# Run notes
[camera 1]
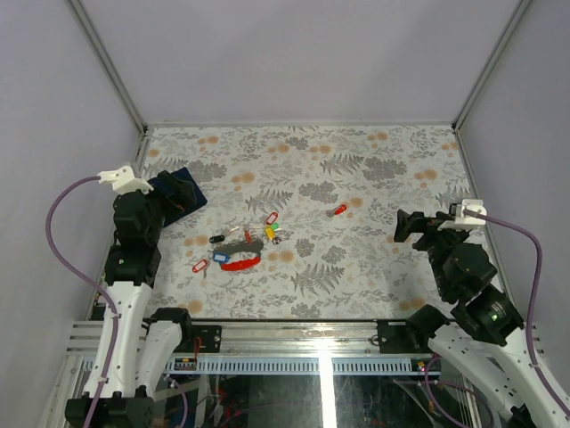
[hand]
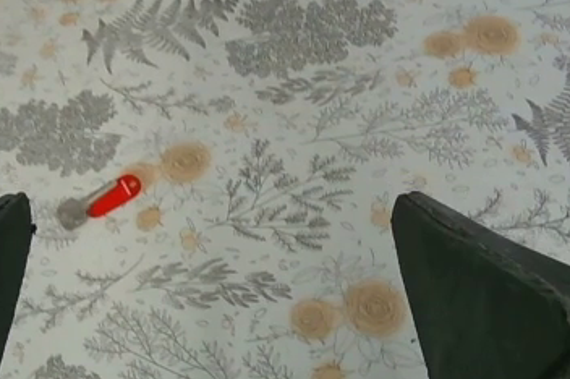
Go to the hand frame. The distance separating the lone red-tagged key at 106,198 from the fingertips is 356 millimeters.
